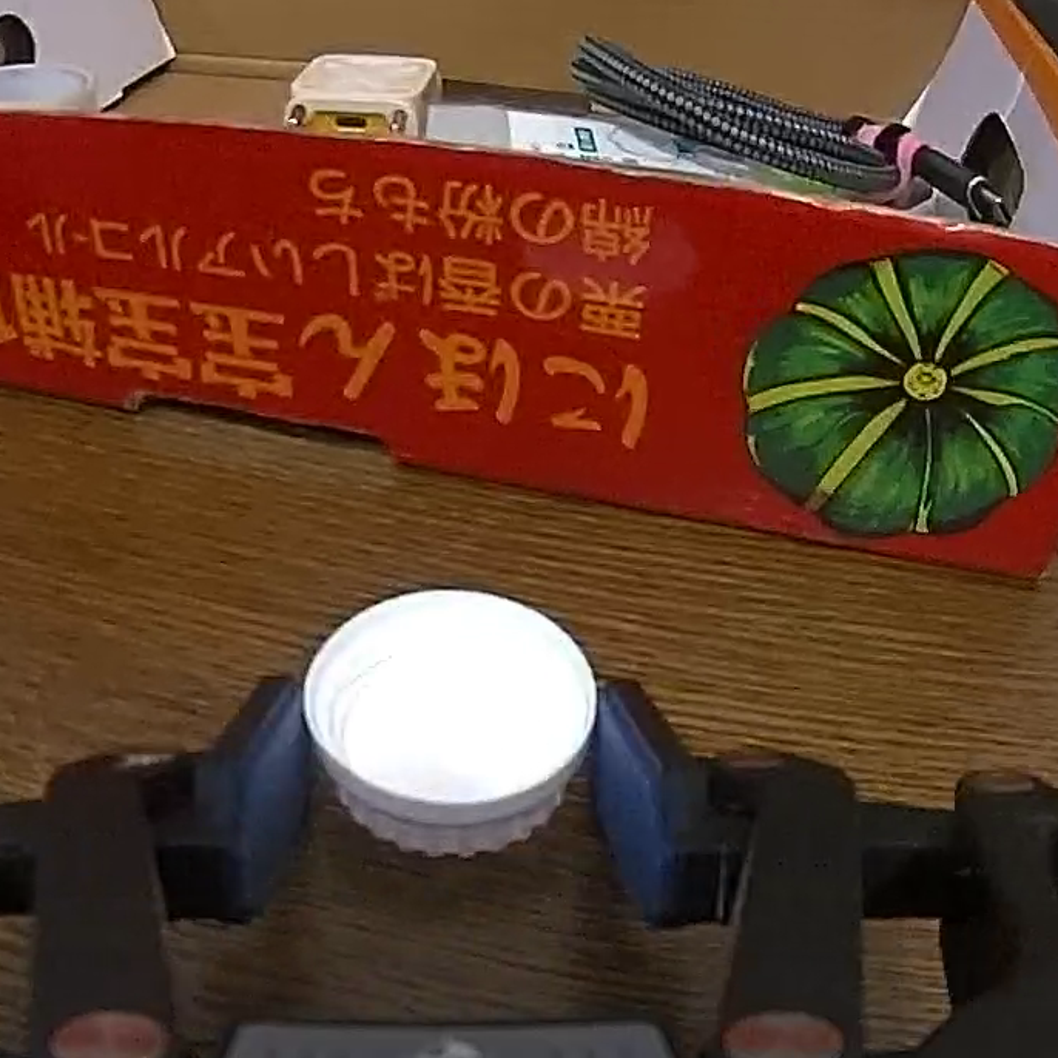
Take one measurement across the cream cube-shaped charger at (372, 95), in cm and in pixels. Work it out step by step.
Real span ≈ 4.2 cm
Edge pixels: (290, 91), (433, 99)
Apparent span = sqrt((433 - 290)^2 + (99 - 91)^2) = 143 px
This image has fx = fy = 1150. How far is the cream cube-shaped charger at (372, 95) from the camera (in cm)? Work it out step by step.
Depth = focal length * real span / apparent span = 1150 * 4.2 / 143 = 33.8 cm
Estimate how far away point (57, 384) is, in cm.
24.5
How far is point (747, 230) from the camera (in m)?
0.18
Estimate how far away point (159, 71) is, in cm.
44.0
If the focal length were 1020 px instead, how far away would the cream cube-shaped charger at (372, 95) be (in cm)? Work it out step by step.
Depth = focal length * real span / apparent span = 1020 * 4.2 / 143 = 30.0 cm
